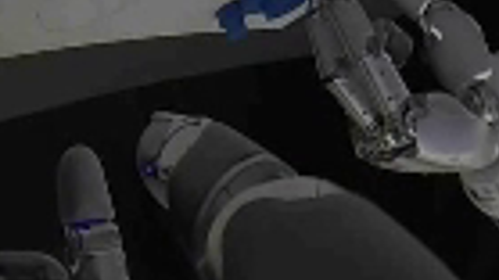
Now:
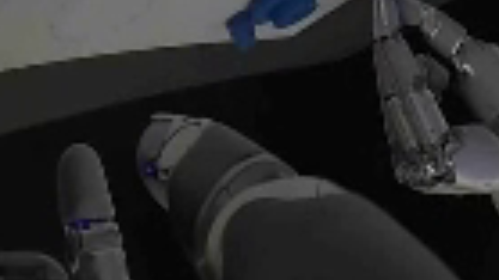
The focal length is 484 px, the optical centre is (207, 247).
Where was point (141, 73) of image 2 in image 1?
[131, 63]
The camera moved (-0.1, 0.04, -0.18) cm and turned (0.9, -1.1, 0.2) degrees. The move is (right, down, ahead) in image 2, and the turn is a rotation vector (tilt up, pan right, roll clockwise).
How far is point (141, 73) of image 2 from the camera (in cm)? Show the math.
Match in image 1: (131, 63)
Lens distortion: too large to triangulate
Depth ≈ 37.8 cm
